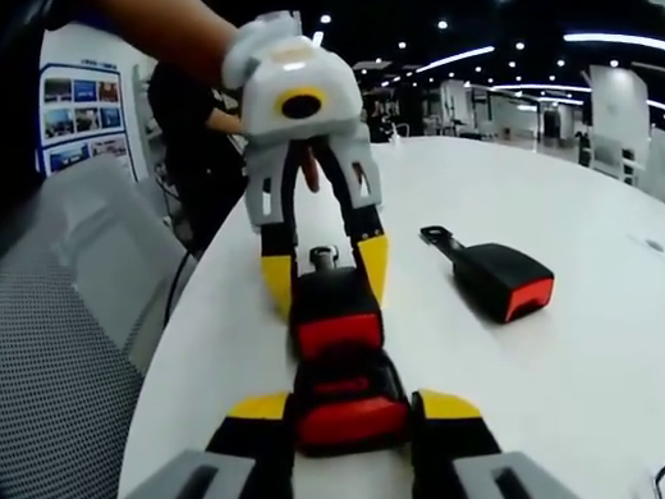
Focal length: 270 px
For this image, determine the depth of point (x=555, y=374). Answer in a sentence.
From where the picture was taken, point (x=555, y=374) is about 4.0 inches away.
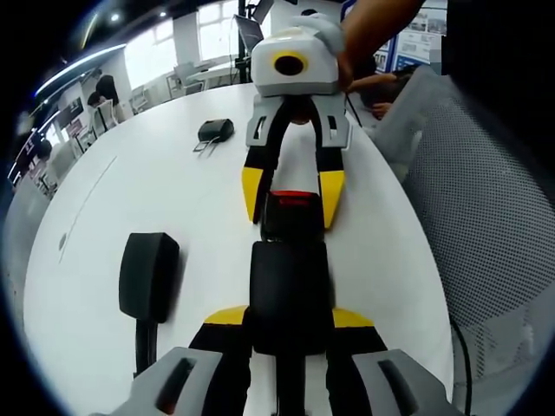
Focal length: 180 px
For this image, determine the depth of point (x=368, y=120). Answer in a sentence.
From where the picture was taken, point (x=368, y=120) is about 26.8 inches away.
